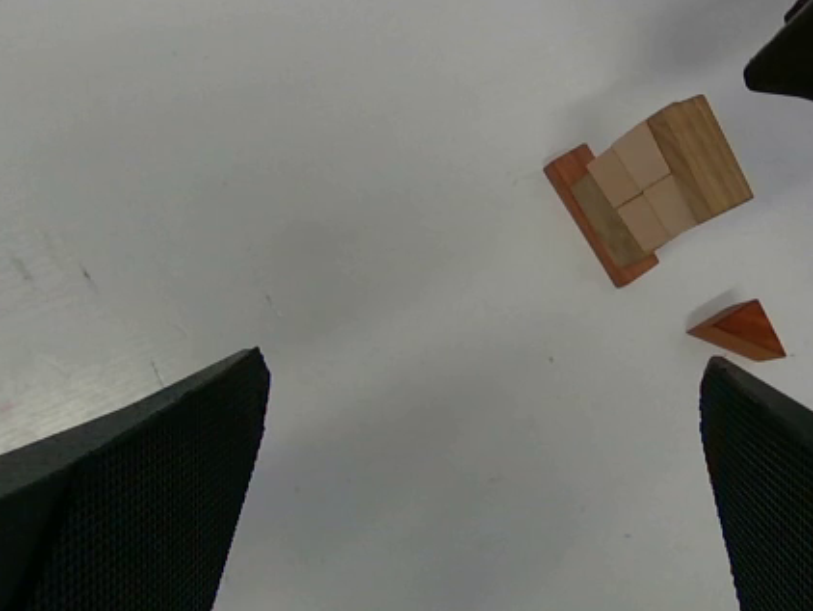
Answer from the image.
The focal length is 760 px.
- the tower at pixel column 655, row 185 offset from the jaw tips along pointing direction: 8.2 inches
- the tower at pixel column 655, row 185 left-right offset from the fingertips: 3.2 inches right
